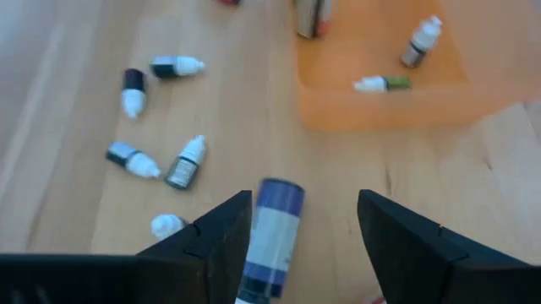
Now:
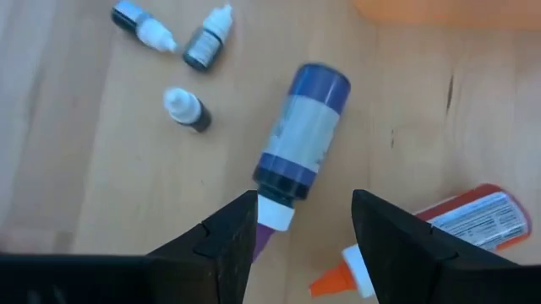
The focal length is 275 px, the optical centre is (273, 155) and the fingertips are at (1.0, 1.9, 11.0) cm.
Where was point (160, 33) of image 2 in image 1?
[146, 165]
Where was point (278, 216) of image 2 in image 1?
out of view
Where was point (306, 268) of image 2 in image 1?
out of view
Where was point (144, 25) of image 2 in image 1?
[133, 160]
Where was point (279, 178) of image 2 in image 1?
[254, 282]
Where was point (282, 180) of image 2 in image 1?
[257, 283]
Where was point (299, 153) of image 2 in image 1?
[269, 257]
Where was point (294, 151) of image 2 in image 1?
[264, 256]
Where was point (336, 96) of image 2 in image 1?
[294, 203]
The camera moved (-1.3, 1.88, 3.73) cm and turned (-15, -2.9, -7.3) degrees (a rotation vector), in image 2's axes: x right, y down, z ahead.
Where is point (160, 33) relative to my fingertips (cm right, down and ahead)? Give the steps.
Match in image 1: (146, 165)
Lens distortion: small
Without the rotation = (146, 165) rotated by (15, 2.9, 7.3) degrees = (163, 77)
Disparity in y = 77 - 33 = 44 px
Pixels from centre = 77 - 155 = -78 px
Depth = (focal length × move down - pixels from centre × move ahead) / disparity = (275 × 1.88 - (-78) × 3.73) / 44 = (517 - (-290.94)) / 44 = 807.94 / 44 = 18.4 cm
Right of the camera = (x - centre x) × depth / focal length = (160 - 273) × 18.4 / 275 = -7.6 cm
Down from the camera = (y - centre y) × depth / focal length = (33 - 155) × 18.4 / 275 = -8.2 cm
Offset = (right, down, depth) - fingertips = (-7.6, -8.2, 18.4) - (1.0, 1.9, 11.0) = (-8.6, -10.1, 7.4) cm
Would the fingertips close on that exact spot? no
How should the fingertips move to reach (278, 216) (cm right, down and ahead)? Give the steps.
Match in image 1: out of view, so can't triangulate
Depth by eye ≈ 14.6 cm
Right of the camera = (x - centre x) × depth / focal length = (278 - 273) × 14.6 / 275 = 0.3 cm
Down from the camera = (y - centre y) × depth / focal length = (216 - 155) × 14.6 / 275 = 3.2 cm
Offset = (right, down, depth) - fingertips = (0.3, 3.2, 14.6) - (1.0, 1.9, 11.0) = (-0.7, 1.3, 3.6) cm
Would the fingertips close on that exact spot? no
